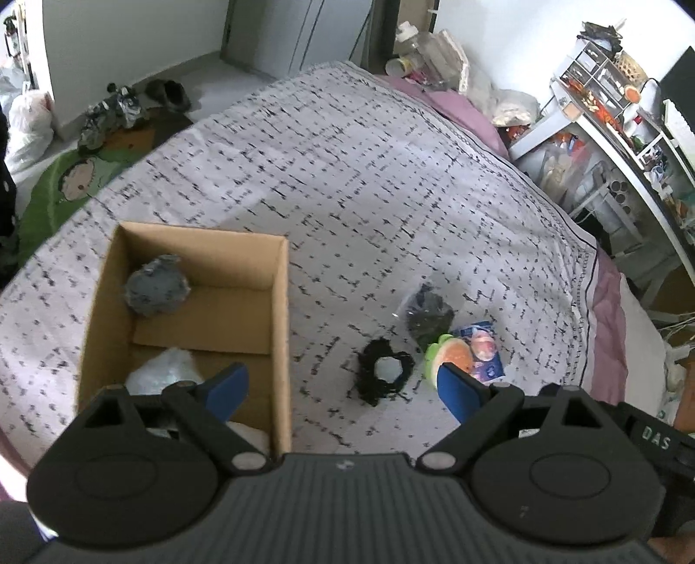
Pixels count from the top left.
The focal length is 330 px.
**what is distance of the surface at 163,129 to the camera
A: 93.7 cm
B: 53.1 cm**
A

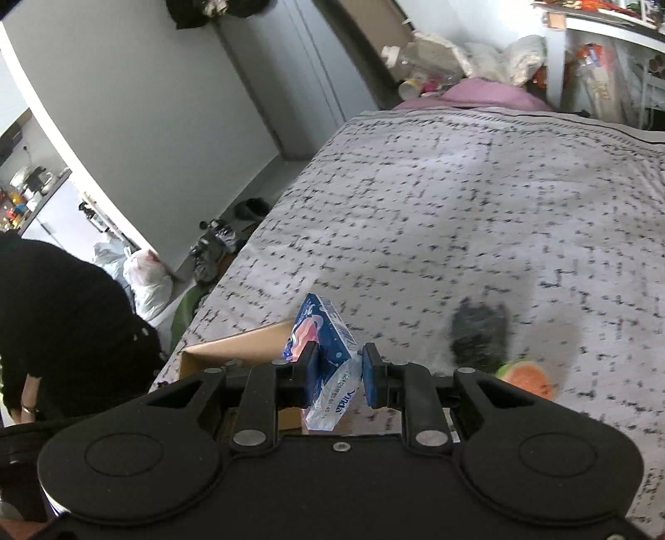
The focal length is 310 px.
**what is distance of the surface at 391,209 to the camera
A: 45.4 cm
B: 24.2 cm
C: 84.9 cm**
A

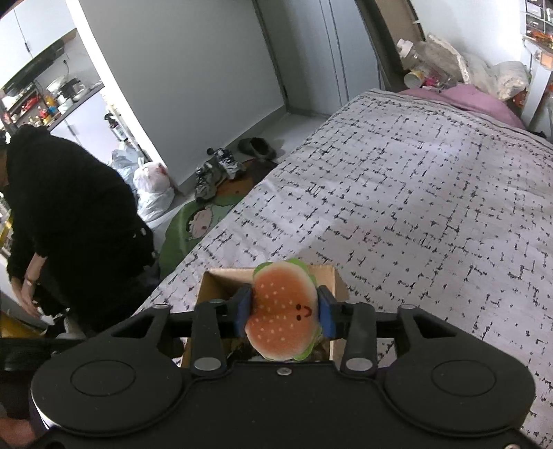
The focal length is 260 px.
**what is distance of the surface at 74,240 to the camera
A: 131.1 cm
B: 268.1 cm
C: 548.5 cm
D: 64.1 cm**
D

